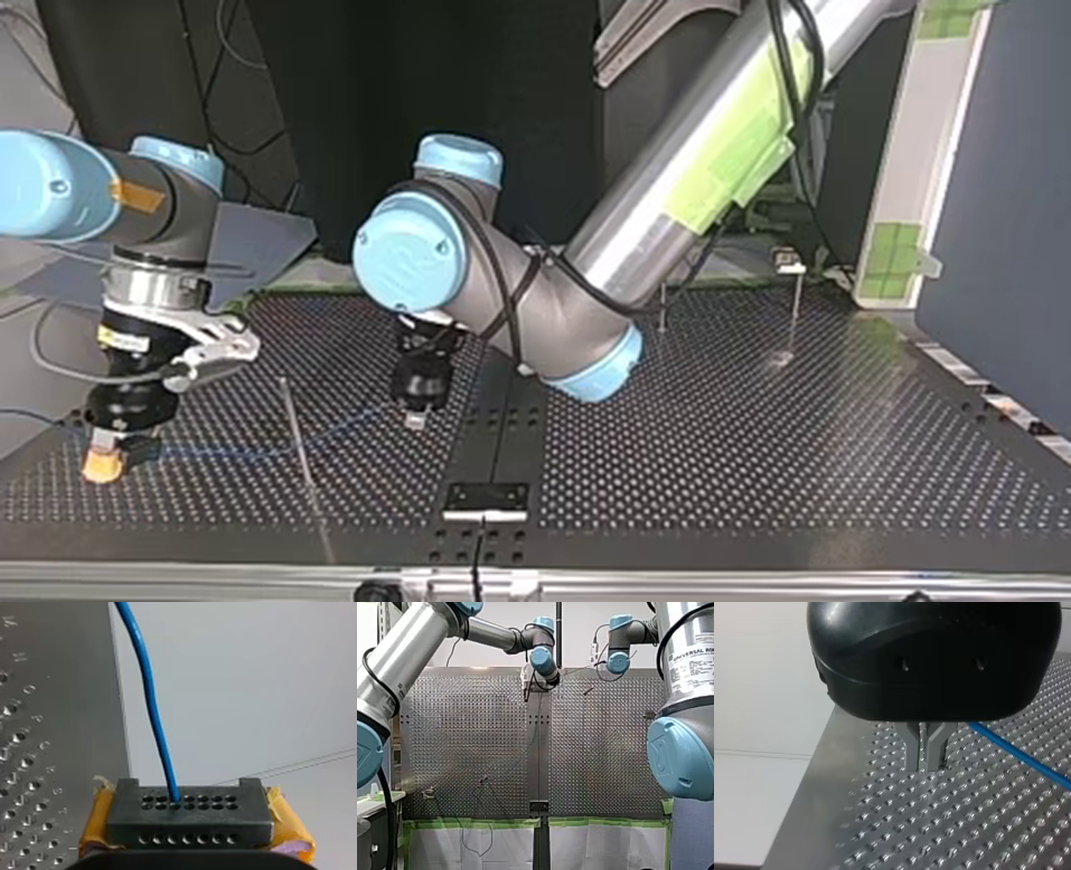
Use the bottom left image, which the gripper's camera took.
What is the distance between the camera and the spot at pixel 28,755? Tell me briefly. 27 cm or so.
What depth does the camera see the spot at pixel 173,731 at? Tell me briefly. 117 cm, roughly.
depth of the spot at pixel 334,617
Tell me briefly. Its depth is about 112 cm.
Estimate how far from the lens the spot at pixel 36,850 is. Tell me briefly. Roughly 32 cm.
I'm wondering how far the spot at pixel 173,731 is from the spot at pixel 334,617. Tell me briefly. ~49 cm
